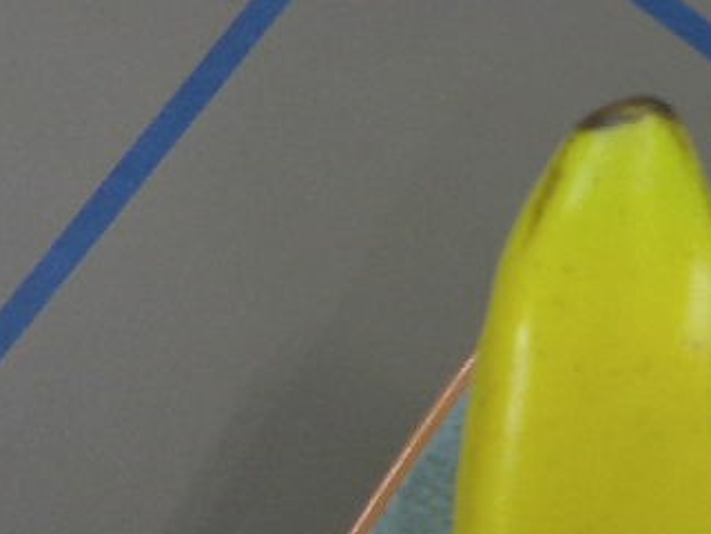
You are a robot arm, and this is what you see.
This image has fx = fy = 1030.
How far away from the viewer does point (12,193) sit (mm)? Around 341 mm.
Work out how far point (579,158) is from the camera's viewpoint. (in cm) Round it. Around 15 cm.
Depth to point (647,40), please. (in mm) Around 320 mm.
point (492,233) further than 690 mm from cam No.
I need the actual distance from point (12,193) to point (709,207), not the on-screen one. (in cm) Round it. Around 25 cm.
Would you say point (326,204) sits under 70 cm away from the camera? Yes.
